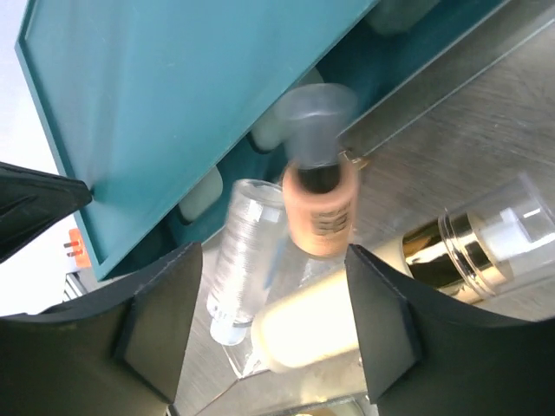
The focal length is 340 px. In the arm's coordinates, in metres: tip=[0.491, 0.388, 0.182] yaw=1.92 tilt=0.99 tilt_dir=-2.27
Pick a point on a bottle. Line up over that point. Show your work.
Bottle: pixel (255, 229)
Spot straight below the gripper: (393, 220)
Offset right in the image ≈ -0.045 m
Offset up in the image ≈ 0.000 m
Image right, in the arm's axes = (cos(yaw), sin(yaw)) = (cos(1.92), sin(1.92)) = (-0.342, 0.940)
Image up, in the arm's axes = (-sin(yaw), cos(yaw)) = (-0.940, -0.342)
Move = offset right × image right + offset up × image up = -0.045 × (-0.342, 0.940) + 0.000 × (-0.940, -0.342) = (0.015, -0.042) m
New position = tip + move = (0.491, 0.388) + (0.015, -0.042) = (0.506, 0.346) m
Distance to move = √(0.015² + (-0.042)²) = 0.045 m
Already lined up (within 0.02 m)? 0.045 ≥ 0.02, so no
